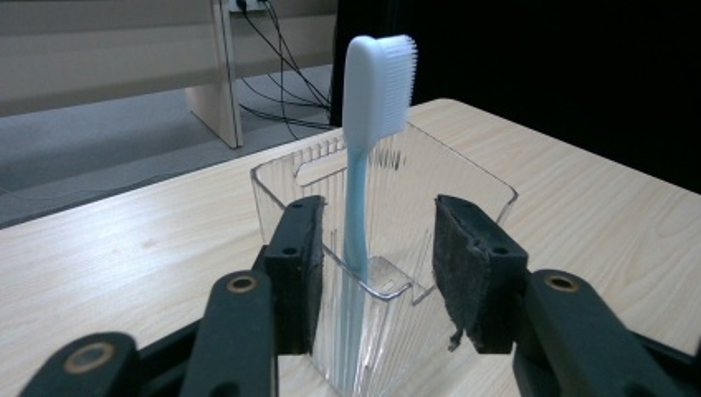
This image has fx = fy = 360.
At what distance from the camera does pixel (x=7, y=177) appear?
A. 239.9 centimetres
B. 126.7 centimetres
B. 126.7 centimetres
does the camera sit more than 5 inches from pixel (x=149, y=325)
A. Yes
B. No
A. Yes
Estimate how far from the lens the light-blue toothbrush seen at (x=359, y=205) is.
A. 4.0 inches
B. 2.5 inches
A. 4.0 inches
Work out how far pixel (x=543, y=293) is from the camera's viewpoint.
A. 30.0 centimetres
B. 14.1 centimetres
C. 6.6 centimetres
C. 6.6 centimetres
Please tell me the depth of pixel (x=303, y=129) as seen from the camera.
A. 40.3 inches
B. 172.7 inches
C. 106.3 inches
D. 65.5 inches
D. 65.5 inches
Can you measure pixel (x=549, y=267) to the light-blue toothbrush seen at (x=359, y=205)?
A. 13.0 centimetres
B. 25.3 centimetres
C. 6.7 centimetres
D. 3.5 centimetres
B. 25.3 centimetres
